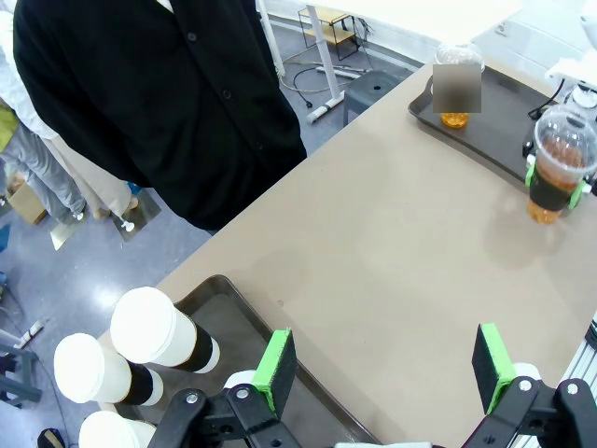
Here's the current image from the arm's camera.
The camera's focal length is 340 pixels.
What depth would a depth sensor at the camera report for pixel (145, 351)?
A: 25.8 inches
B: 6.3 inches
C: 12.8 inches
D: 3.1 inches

C

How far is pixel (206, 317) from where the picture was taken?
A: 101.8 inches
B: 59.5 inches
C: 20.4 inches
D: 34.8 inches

C

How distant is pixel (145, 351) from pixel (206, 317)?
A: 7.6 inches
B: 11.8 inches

A

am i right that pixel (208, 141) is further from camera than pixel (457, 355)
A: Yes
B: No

A

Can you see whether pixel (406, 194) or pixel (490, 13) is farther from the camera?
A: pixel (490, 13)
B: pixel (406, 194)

A

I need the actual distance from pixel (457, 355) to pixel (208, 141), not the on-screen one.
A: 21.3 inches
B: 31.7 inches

A

